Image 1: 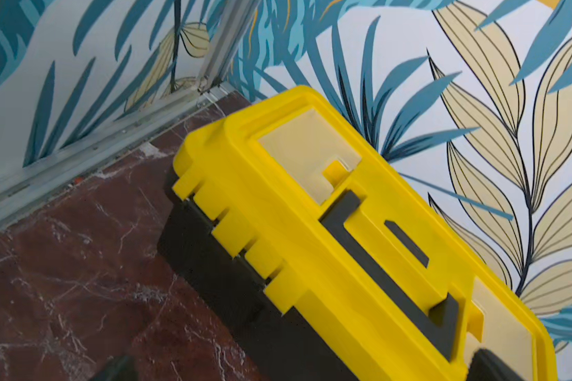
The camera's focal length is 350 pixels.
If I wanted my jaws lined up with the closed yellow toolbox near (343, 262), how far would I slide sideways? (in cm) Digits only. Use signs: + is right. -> 2.9
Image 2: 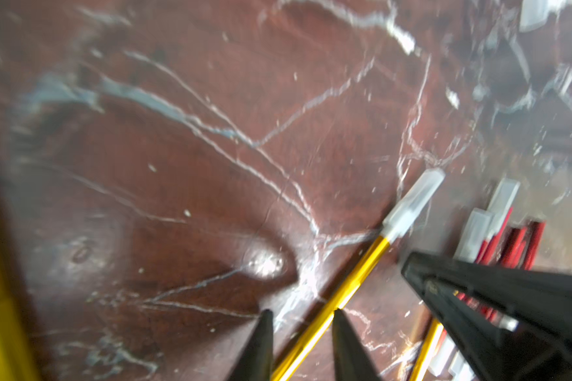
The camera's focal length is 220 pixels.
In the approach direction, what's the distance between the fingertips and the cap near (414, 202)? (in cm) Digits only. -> 5.0
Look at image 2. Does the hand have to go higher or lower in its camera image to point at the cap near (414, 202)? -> up
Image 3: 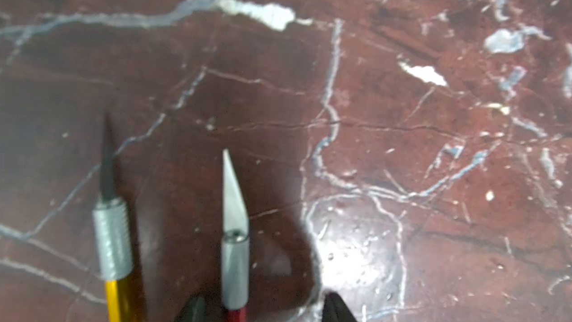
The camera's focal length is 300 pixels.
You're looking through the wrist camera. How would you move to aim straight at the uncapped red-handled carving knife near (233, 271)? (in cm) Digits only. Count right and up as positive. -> (-0.8, 1.4)
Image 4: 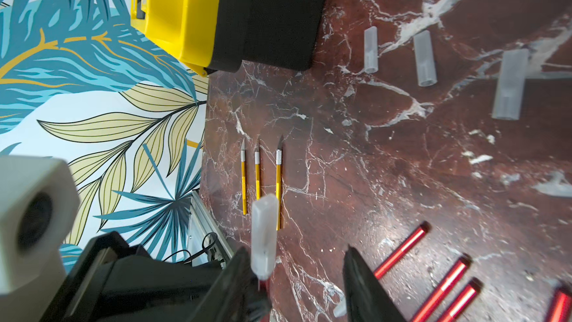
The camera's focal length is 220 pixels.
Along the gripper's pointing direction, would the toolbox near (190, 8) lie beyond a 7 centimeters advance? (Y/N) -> Y
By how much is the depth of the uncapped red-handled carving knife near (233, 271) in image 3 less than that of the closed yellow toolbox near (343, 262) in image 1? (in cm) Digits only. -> 14.6
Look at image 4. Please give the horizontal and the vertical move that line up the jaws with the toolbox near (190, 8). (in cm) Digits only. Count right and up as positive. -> (-8.5, 9.2)
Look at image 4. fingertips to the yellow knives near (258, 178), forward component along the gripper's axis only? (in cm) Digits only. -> 24.8
